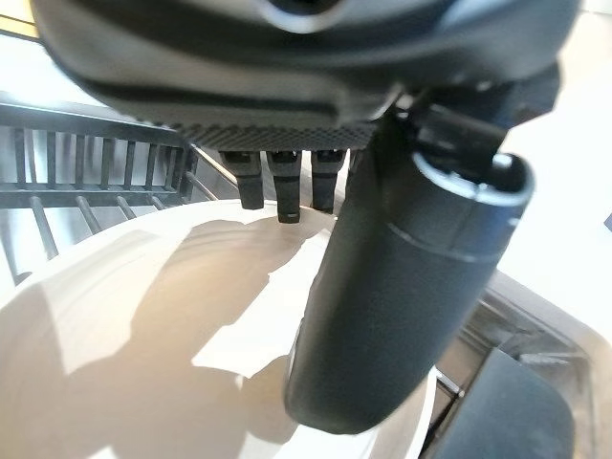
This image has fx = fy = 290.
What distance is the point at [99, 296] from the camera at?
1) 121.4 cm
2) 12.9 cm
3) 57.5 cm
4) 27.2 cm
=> 2
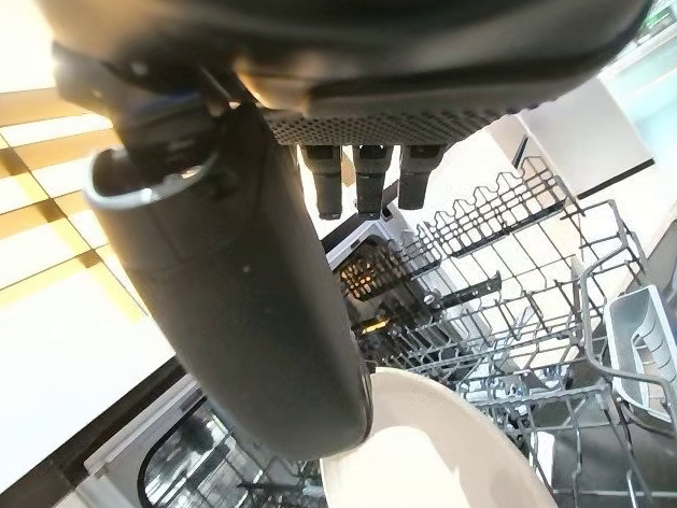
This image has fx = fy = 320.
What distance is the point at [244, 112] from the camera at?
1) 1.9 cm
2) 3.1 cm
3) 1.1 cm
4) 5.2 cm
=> 4
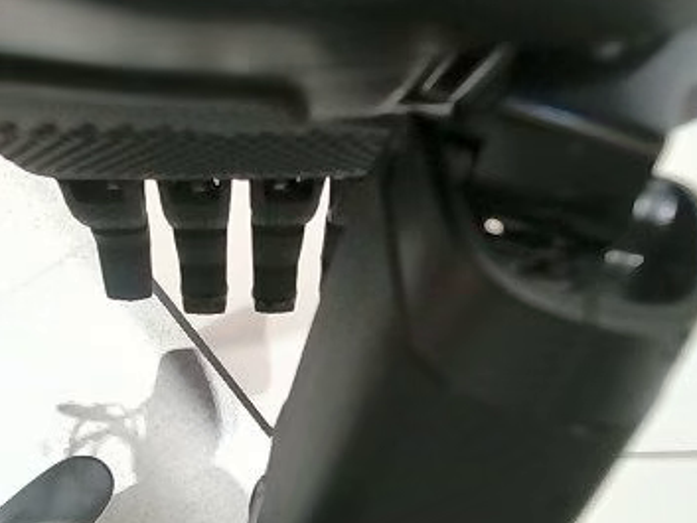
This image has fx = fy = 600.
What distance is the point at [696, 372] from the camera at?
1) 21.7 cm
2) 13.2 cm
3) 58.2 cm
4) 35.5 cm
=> 1
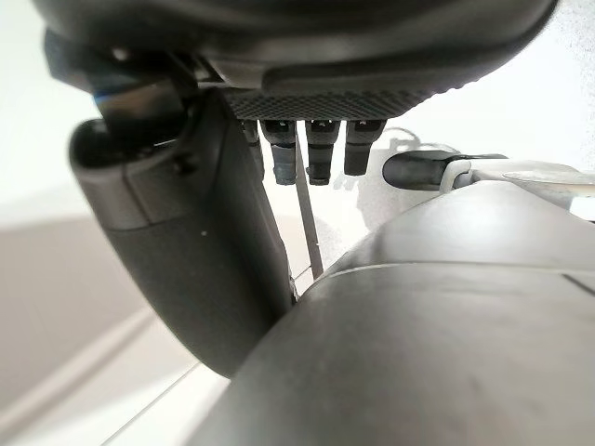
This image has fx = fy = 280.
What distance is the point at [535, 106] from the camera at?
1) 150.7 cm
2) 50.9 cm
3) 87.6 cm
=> 2
